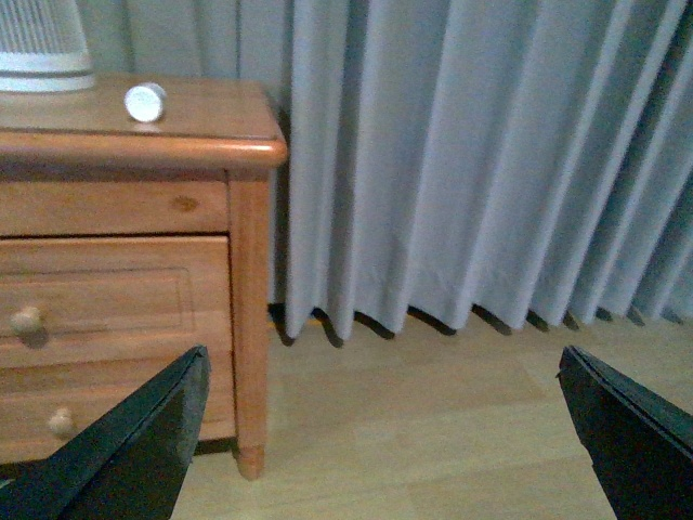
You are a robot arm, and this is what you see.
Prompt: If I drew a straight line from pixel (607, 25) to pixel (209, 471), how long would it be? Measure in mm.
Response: about 954mm

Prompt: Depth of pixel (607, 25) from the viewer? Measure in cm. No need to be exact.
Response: about 69cm

